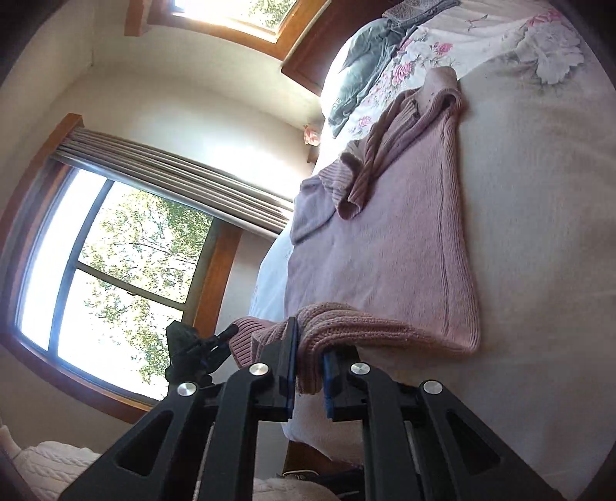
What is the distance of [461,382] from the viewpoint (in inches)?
4.61

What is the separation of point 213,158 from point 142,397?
171.1 centimetres

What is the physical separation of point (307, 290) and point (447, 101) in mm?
385

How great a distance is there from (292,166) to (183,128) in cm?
97.7

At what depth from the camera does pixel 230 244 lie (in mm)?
1503

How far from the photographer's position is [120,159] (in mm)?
1069

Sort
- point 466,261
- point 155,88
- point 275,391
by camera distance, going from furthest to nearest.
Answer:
point 155,88, point 466,261, point 275,391

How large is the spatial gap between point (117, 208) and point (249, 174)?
1014mm

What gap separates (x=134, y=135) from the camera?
1204mm

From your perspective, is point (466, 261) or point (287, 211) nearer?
point (466, 261)

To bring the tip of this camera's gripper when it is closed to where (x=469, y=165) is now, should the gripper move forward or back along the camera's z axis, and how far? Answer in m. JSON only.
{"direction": "forward", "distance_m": 0.021}

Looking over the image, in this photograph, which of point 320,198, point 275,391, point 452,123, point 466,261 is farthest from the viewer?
point 320,198

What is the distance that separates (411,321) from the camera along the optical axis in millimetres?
176

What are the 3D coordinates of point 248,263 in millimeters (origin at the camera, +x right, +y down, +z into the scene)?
(-384, 5, 1516)

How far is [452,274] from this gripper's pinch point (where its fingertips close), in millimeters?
108

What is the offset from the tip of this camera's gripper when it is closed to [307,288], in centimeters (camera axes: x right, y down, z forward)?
(-0.1, 1.3, 31.6)

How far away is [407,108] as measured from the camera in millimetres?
276

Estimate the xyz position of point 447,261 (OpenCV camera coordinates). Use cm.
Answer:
(10.3, -0.1, 15.3)

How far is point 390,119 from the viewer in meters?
0.326

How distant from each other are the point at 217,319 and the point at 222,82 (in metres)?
2.029

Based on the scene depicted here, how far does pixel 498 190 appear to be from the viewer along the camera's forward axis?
0.123 m

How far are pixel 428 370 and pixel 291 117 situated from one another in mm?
2357

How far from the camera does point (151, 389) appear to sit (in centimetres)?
108.1

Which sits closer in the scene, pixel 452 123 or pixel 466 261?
pixel 466 261

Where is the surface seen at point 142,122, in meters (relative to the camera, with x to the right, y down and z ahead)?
(-1.281, -1.082, 1.254)

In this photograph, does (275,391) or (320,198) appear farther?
(320,198)

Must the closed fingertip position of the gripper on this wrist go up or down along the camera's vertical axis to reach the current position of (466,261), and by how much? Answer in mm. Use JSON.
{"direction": "up", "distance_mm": 37}
